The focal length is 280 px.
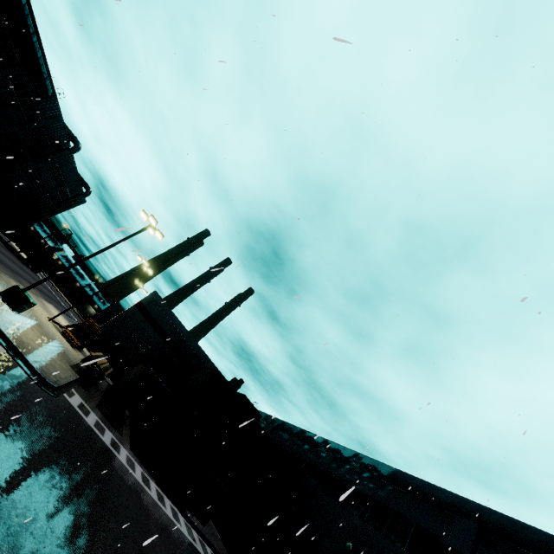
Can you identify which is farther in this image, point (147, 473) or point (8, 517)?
point (147, 473)

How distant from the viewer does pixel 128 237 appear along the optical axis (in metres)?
20.0

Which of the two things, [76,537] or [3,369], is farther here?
[3,369]

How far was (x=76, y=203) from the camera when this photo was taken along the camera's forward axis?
187 ft

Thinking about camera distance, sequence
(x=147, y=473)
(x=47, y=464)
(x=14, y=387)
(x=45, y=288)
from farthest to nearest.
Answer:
(x=45, y=288) → (x=147, y=473) → (x=14, y=387) → (x=47, y=464)

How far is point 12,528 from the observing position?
5.54 metres

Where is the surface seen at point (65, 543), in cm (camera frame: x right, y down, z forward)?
(-502, 631, 657)

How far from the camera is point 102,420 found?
1797 cm

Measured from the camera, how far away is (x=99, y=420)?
1716cm

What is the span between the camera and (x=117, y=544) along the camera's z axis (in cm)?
857

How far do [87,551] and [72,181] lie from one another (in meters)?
59.5

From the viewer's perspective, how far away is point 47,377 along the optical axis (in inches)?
519

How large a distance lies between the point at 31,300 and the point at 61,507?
566 inches

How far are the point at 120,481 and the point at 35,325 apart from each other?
43.0 ft

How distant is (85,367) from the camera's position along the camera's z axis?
24.7 m

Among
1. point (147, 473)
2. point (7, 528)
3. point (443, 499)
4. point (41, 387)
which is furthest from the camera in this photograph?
point (147, 473)

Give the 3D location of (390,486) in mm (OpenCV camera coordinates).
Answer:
(7423, 13632, 18062)

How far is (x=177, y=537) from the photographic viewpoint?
14055 mm

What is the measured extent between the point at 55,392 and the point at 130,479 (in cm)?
578

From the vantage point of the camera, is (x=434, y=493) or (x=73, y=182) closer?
(x=434, y=493)

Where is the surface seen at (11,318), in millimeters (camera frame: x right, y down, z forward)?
(-14524, 2298, 15164)

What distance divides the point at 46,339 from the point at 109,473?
1164 cm

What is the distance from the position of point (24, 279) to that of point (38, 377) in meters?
30.3
